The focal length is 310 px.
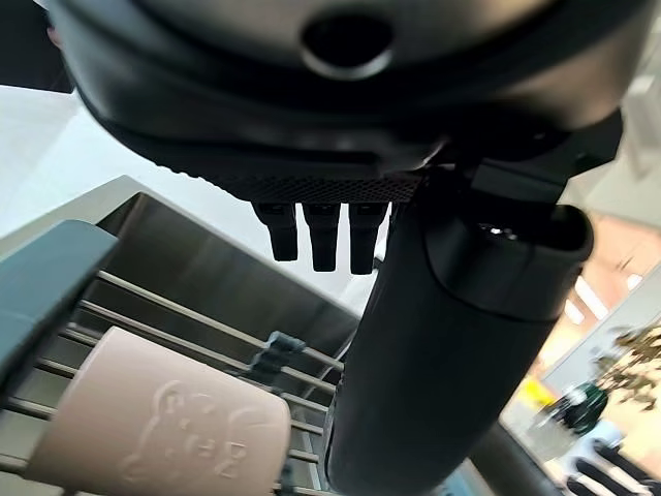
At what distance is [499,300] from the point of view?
6.2cm

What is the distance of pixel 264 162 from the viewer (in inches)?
2.53

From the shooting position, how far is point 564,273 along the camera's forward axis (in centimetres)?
5.8

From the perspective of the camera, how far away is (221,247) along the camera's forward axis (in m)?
0.447

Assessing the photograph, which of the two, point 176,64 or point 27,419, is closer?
point 176,64

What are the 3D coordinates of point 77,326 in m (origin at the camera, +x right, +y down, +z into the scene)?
(-0.134, 0.033, 0.157)

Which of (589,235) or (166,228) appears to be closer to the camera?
(589,235)

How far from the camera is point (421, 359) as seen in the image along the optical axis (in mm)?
75

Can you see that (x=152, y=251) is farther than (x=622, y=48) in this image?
Yes

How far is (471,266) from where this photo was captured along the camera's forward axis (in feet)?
0.199

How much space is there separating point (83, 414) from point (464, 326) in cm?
13.1

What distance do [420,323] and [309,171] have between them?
0.138ft

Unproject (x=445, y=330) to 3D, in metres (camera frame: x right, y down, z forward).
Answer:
(0.022, 0.016, 0.069)

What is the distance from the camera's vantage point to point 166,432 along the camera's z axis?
12.0 centimetres

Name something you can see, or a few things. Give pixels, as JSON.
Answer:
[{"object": "cup", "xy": [156, 423]}]

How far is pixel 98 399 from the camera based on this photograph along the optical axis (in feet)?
0.372

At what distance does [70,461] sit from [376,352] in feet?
0.372

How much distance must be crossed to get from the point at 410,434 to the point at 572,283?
0.176ft
